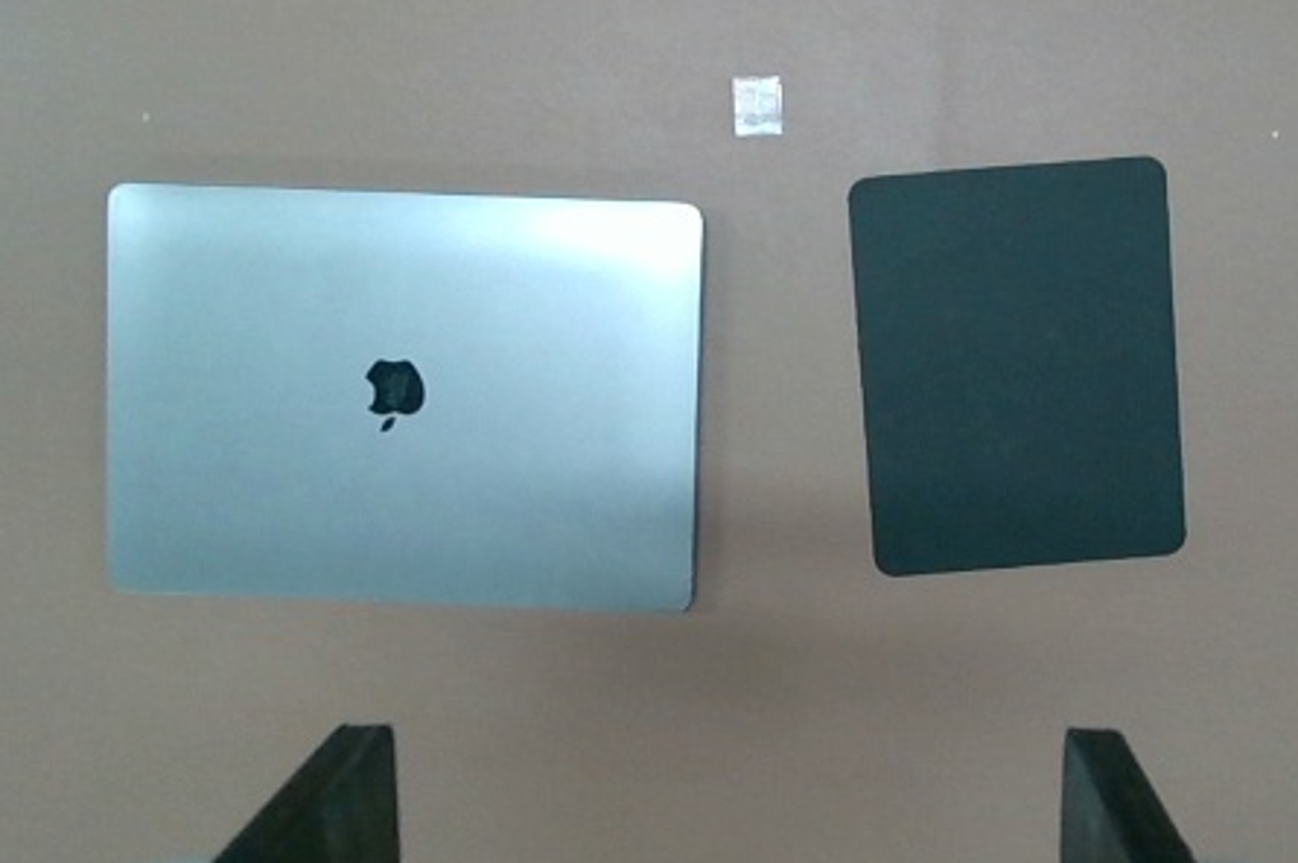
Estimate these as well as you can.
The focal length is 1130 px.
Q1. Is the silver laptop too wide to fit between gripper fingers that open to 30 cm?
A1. no

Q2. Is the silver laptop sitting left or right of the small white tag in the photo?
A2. left

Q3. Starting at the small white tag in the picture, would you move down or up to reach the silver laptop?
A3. down

